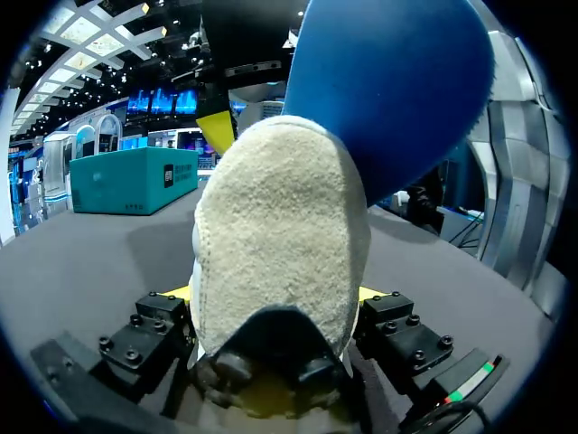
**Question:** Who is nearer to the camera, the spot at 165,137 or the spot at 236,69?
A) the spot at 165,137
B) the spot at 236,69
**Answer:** B

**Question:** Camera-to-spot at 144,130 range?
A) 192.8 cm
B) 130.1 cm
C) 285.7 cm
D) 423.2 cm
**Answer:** D

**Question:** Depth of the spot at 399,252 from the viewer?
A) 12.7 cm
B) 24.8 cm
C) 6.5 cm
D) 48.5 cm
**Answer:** B

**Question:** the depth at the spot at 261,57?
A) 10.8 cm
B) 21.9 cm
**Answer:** A

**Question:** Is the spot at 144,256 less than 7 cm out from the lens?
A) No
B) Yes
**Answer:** A

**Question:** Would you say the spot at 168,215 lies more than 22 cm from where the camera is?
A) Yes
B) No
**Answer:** A

